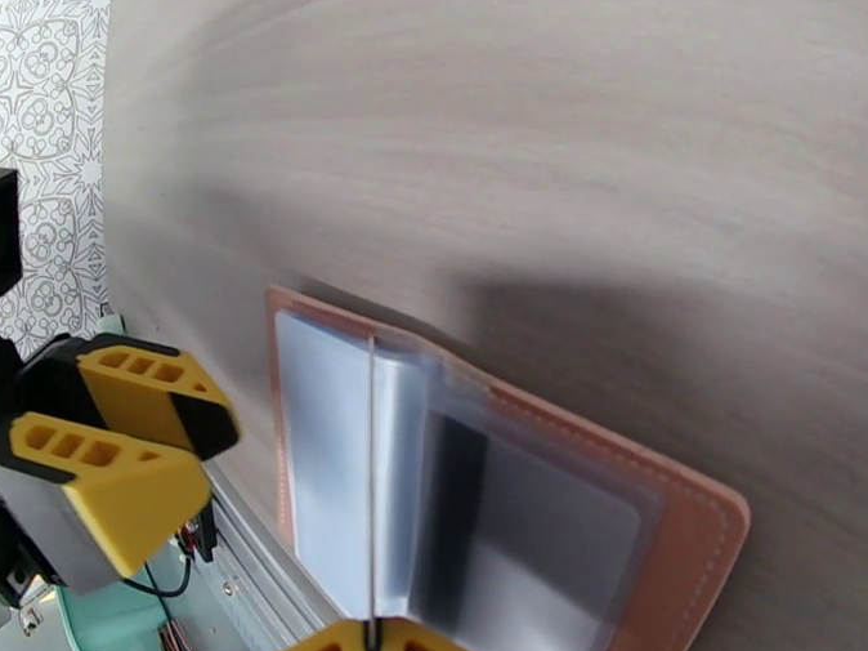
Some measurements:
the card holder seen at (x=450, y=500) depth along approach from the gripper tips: 3.7 centimeters.
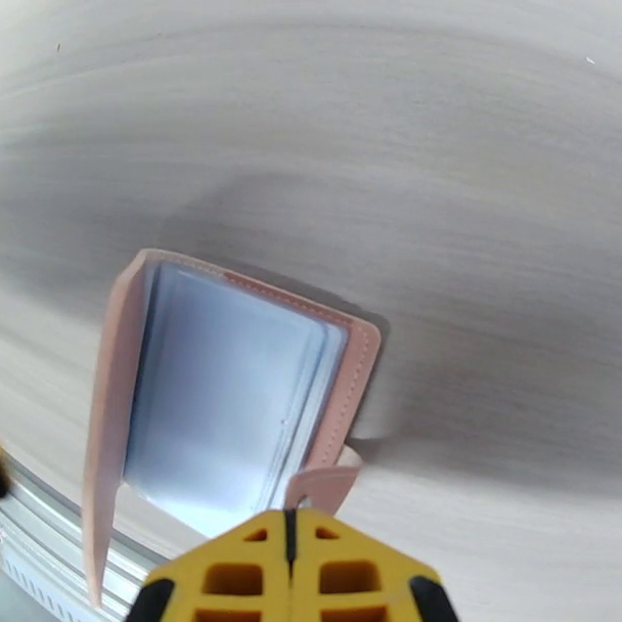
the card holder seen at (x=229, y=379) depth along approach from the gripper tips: 6.1 centimeters.
